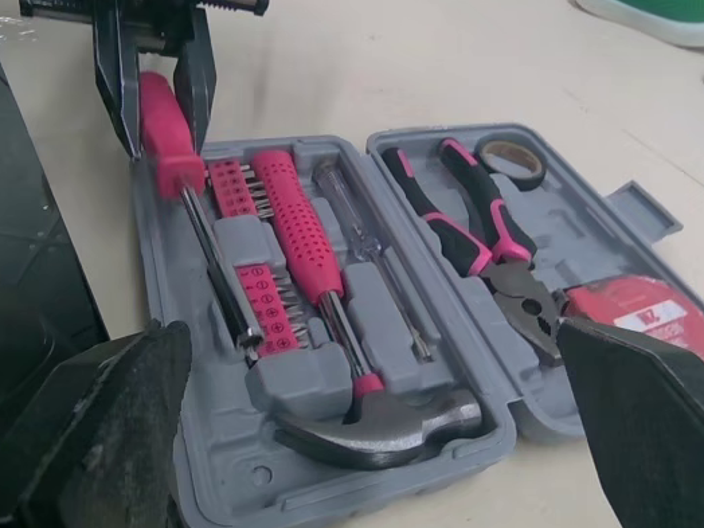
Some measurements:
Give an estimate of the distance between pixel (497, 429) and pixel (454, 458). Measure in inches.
about 0.9 inches
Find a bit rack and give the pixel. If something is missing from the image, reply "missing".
(266, 305)
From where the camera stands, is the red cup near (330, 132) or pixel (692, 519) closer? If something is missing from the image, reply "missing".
missing
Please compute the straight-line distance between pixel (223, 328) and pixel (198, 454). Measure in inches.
about 2.0 inches
